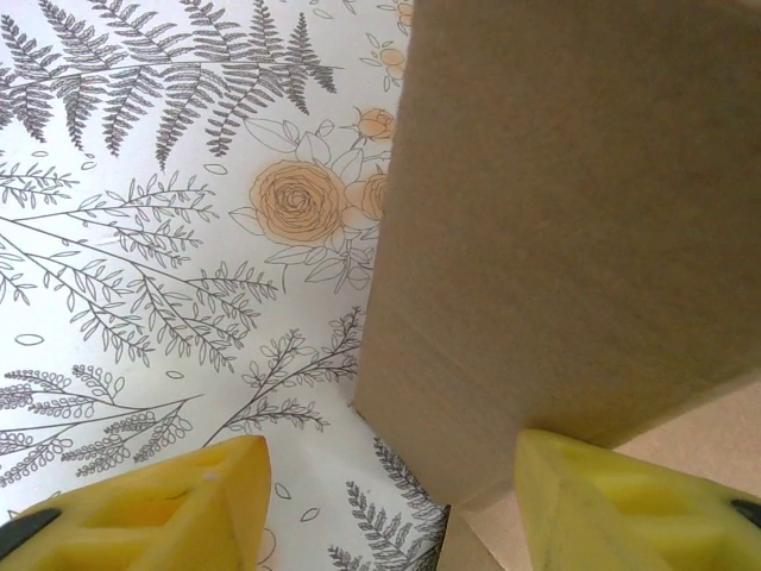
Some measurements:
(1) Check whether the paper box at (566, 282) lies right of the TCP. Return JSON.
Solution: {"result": true}
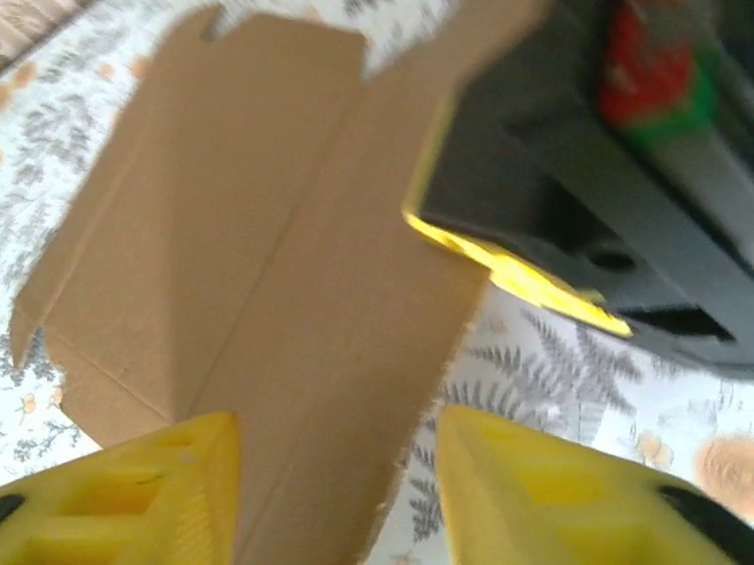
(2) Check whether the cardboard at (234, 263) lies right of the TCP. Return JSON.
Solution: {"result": false}
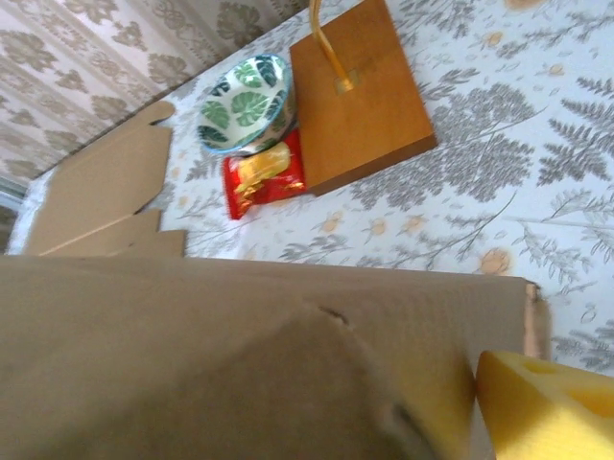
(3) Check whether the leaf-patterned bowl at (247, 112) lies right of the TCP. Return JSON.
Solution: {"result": false}
